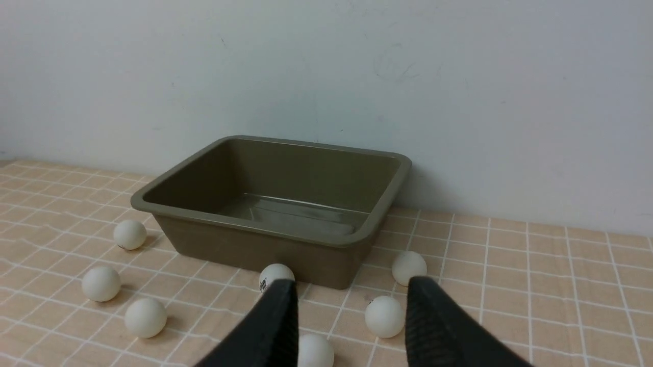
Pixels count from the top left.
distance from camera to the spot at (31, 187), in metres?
approximately 0.801 metres

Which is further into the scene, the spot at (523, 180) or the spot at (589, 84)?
the spot at (523, 180)

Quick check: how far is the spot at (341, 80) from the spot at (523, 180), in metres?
approximately 0.279 metres

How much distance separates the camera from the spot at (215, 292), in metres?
approximately 0.542 metres

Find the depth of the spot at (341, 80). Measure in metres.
approximately 0.630 metres

